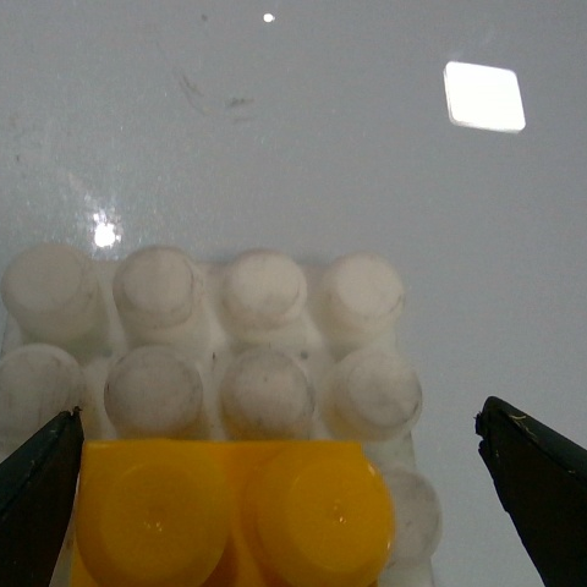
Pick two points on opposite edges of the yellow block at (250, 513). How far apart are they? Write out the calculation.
Physical span: about 5.4 cm
Edges: (76, 513), (393, 513)
Apparent span = 393 - 76 = 317 px
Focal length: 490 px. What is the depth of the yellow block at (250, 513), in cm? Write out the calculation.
Depth = focal length * physical span / apparent span = 490 * 5.4 / 317 = 8.3 cm
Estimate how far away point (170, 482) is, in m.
0.081
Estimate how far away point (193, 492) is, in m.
0.081
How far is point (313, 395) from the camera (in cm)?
12.6
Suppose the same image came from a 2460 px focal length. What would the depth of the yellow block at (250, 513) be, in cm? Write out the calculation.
Depth = focal length * physical span / apparent span = 2460 * 5.4 / 317 = 41.9 cm
